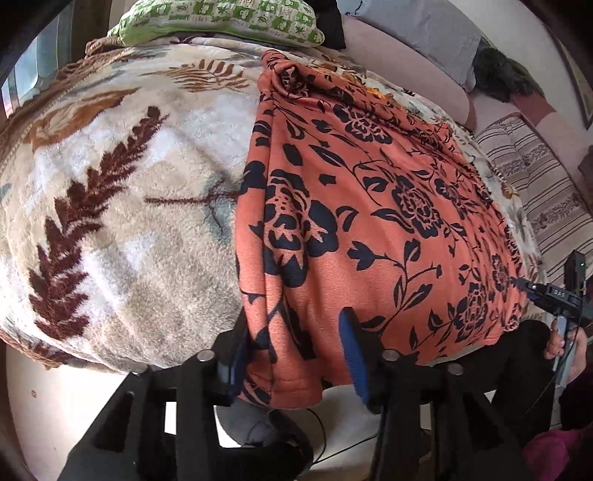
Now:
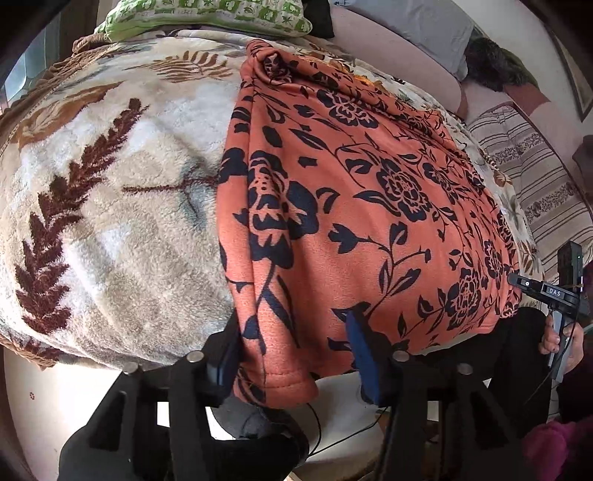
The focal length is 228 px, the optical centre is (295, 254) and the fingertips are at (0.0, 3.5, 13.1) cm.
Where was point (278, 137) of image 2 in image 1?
[298, 154]
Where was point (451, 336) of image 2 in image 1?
[459, 348]
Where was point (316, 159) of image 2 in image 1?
[335, 177]
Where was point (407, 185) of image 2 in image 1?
[420, 202]
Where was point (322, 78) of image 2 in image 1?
[339, 93]
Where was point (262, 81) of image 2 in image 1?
[280, 95]
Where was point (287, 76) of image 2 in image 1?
[304, 90]
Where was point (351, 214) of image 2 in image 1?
[369, 232]
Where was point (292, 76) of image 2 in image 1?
[308, 90]
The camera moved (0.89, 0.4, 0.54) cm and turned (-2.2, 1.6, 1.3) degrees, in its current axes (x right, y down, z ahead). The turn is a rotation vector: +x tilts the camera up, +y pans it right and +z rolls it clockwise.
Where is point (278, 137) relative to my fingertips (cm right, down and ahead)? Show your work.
Same point in image 1: (298, 154)
Lens distortion: too large to triangulate
Depth ≈ 14.4 cm
Right of the camera ≈ -1.2 cm
Down from the camera ≈ -8.2 cm
Offset = (right, down, depth) - fingertips = (-1.2, -8.2, 14.4) - (0.0, 3.5, 13.1) = (-1.2, -11.7, 1.3) cm
Would the fingertips close on that exact spot? no
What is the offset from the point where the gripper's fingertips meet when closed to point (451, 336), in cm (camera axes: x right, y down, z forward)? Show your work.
Same point in image 1: (459, 348)
Lens distortion: too large to triangulate
Depth ≈ 19.4 cm
Right of the camera ≈ 17.2 cm
Down from the camera ≈ 9.0 cm
Offset = (right, down, depth) - fingertips = (17.2, 9.0, 19.4) - (0.0, 3.5, 13.1) = (17.2, 5.5, 6.3) cm
Would the fingertips close on that exact spot? no
